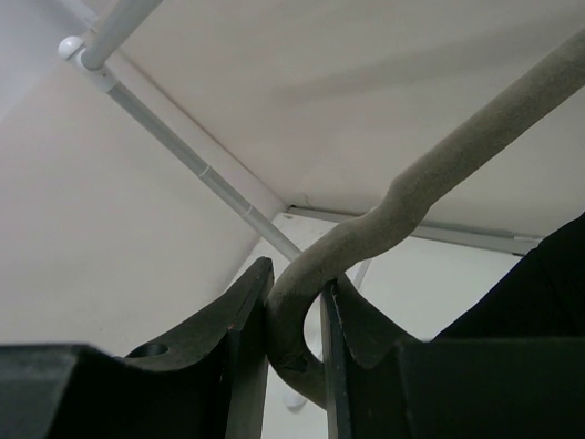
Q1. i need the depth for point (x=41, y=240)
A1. 0.837 metres.

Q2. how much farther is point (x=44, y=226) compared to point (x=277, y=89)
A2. 0.177 metres.

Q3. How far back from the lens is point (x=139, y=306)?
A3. 0.950 metres.

